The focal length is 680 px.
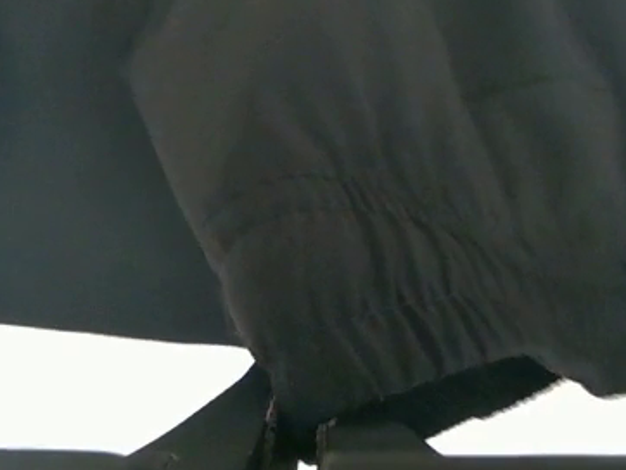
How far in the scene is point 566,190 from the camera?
17.8cm

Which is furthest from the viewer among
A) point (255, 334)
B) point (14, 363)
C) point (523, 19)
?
point (14, 363)

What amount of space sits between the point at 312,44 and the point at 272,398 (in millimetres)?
85

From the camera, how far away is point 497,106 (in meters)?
0.176

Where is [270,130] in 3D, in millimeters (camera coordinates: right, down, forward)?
(-9, -22, 147)

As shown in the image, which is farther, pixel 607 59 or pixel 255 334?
pixel 607 59

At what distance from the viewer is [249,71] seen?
0.151 meters

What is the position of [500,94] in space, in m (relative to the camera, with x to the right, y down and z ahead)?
(0.049, -0.037, 0.176)

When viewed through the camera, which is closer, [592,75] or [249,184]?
[249,184]

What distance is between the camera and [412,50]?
16.2 centimetres

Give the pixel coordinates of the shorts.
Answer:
(357, 180)

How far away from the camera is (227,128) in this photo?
0.149m

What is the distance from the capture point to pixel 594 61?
0.192 meters

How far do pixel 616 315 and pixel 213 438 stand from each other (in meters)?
0.135

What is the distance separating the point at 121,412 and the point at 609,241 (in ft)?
0.666

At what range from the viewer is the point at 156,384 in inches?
11.20

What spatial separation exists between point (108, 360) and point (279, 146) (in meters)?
0.167

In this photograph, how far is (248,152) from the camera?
0.146 m
